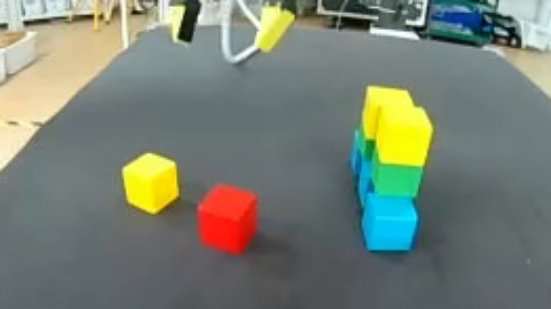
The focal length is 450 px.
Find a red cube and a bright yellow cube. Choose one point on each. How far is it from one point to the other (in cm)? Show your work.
Red cube: pixel (226, 217), depth ≈ 27.5 cm
Bright yellow cube: pixel (379, 95), depth ≈ 30.7 cm
Gap across the image ≈ 13.2 cm
Depth gap = 30.7 - 27.5 = 3.2 cm
Total distance = √(gap across the image² + depth gap²) = √(13.2² + 3.2²) = 13.6 cm
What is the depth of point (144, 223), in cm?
30.6
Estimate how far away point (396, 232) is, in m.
0.29
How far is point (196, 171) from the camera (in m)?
0.36
